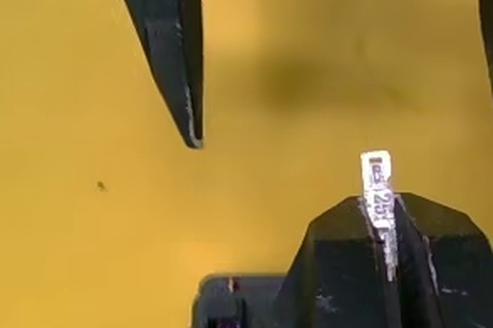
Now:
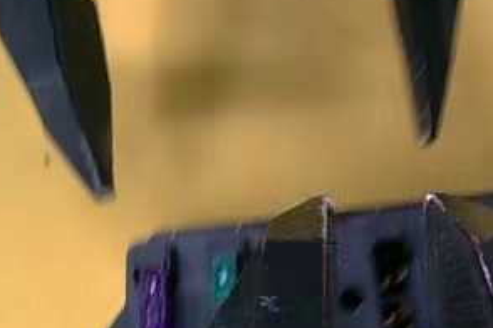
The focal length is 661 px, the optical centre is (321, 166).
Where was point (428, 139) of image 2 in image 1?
moved
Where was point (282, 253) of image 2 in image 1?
on the gripper
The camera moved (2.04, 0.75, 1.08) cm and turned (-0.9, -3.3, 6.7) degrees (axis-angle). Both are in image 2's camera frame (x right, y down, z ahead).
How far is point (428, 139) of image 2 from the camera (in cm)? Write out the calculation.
Match in image 1: it moved, so can't triangulate
Estimated depth ≈ 14.4 cm
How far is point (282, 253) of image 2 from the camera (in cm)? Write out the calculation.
Match in image 1: it moves with the camera, so can't triangulate
Estimated depth ≈ 7.4 cm
